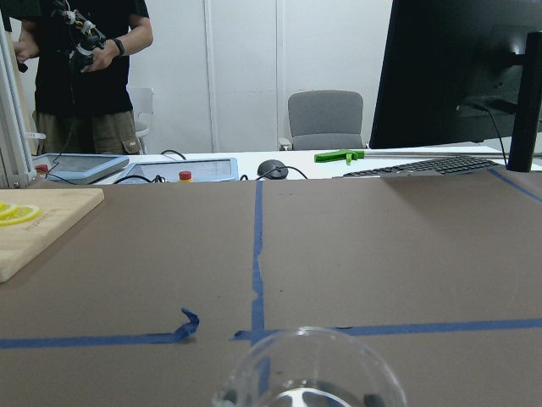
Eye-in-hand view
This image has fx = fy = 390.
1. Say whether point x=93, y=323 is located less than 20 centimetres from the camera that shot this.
No
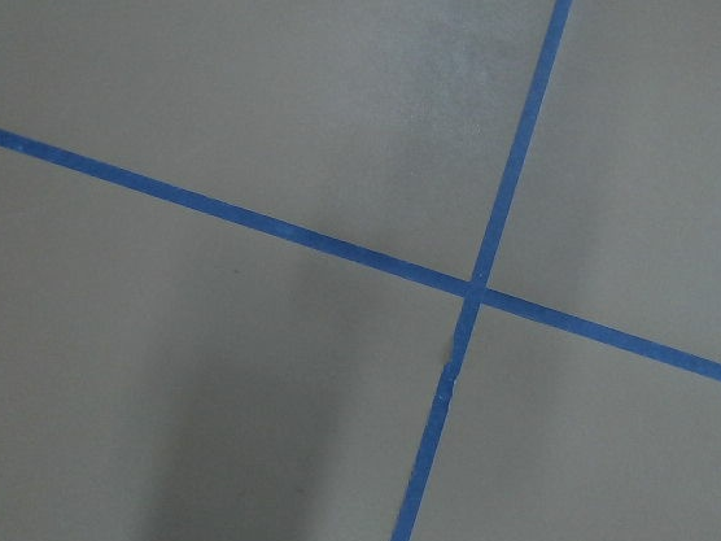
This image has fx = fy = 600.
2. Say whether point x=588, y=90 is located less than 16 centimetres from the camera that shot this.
No
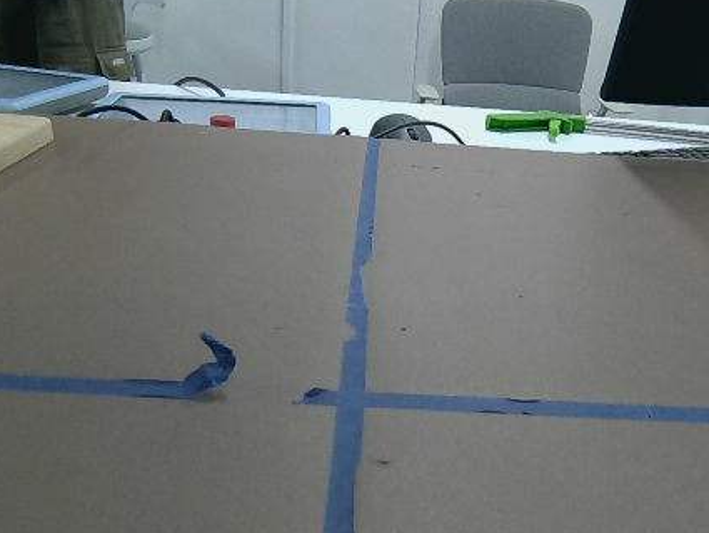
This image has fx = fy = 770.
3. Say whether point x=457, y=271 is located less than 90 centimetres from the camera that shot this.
Yes
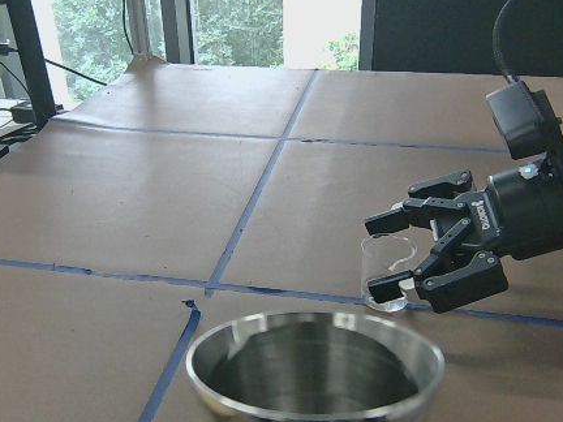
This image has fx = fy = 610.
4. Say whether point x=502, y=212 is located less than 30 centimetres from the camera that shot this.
No
